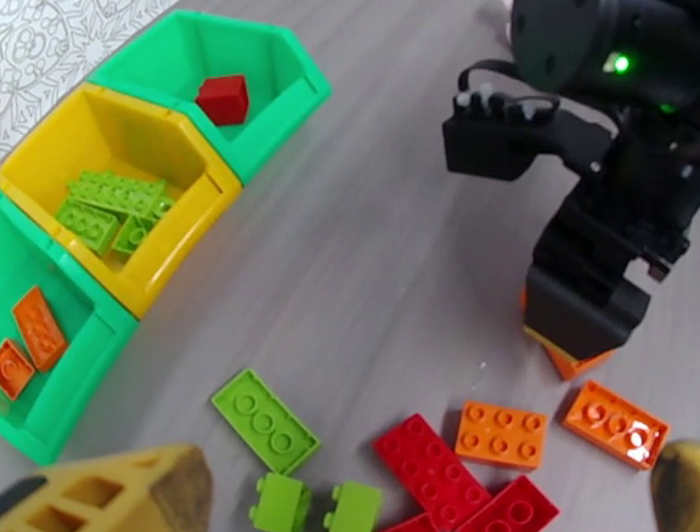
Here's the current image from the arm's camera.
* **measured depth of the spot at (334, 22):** 521 millimetres.
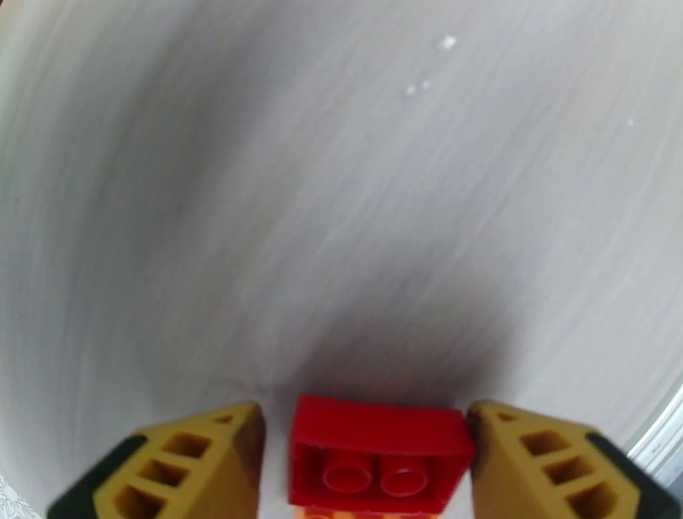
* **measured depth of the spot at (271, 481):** 110 millimetres.
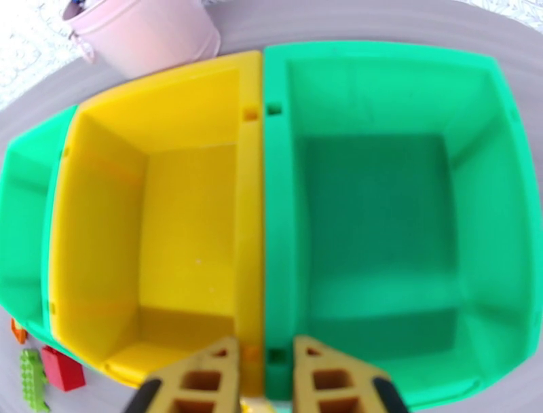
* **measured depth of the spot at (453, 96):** 115 millimetres.
